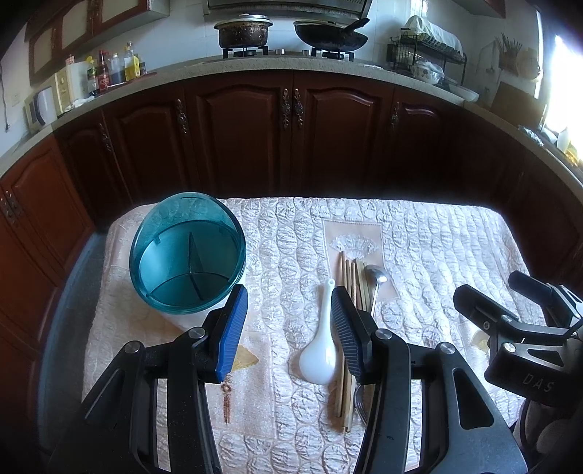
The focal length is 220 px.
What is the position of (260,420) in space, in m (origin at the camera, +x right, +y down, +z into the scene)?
(-0.030, 0.197, 0.185)

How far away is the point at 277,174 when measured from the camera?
93.1 centimetres

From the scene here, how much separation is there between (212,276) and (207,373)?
152 mm

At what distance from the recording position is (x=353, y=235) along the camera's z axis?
35.3cm

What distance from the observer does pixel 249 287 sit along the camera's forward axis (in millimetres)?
311

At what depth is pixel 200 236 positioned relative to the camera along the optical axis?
0.24 metres

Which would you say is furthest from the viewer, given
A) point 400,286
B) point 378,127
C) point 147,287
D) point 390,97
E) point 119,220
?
point 378,127

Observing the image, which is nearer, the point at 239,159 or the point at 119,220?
the point at 119,220

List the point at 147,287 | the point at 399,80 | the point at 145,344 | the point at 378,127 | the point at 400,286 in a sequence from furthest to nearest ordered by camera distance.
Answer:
the point at 378,127
the point at 399,80
the point at 400,286
the point at 145,344
the point at 147,287

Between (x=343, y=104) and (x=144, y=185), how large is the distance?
36.85 inches

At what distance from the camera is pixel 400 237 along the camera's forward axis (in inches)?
13.87

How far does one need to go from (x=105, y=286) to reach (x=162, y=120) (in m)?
0.70

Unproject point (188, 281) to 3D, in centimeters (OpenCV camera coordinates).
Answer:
(-9.9, 4.2, 20.6)

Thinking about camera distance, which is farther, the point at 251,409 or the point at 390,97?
the point at 390,97

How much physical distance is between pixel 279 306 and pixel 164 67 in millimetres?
1434

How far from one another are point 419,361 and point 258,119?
85.6 centimetres

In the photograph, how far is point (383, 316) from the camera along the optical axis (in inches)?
11.09

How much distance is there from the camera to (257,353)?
0.24 meters

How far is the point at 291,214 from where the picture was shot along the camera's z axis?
35.1 cm

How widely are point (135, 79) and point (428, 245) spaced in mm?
1375

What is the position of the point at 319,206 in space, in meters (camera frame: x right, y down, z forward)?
(0.049, -0.053, 0.357)

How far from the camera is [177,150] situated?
79.3 cm

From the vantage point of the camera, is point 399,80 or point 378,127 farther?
point 378,127
